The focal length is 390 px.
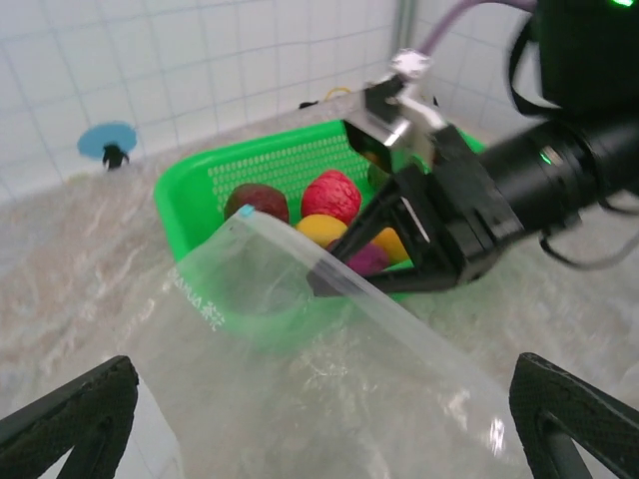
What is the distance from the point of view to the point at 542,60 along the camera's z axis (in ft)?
0.606

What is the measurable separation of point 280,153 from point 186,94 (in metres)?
0.280

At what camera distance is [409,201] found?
0.676 feet

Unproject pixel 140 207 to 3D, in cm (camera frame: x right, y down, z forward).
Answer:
(-24.8, -4.8, 54.3)

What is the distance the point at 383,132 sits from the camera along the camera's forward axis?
0.234 meters

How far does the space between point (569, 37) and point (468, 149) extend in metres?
0.061

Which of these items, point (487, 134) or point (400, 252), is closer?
point (400, 252)

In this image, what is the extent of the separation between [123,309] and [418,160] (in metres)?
0.341

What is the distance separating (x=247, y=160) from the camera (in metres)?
0.475

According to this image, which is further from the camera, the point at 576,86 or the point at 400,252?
the point at 400,252

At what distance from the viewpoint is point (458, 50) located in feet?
2.546

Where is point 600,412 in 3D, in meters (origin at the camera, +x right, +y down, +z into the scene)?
(0.048, 0.029, 0.066)

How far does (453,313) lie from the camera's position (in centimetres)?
41.1

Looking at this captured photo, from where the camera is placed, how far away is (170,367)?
36.6 centimetres

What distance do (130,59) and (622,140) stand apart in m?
0.622

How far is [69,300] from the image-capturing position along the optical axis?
1.389ft

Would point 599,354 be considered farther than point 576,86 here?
Yes

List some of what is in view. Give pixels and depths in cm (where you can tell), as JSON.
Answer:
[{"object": "green basket", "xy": [271, 165], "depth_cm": 49.3}, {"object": "food", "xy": [329, 195], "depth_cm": 45.0}, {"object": "zip-top bag", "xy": [301, 344]}]
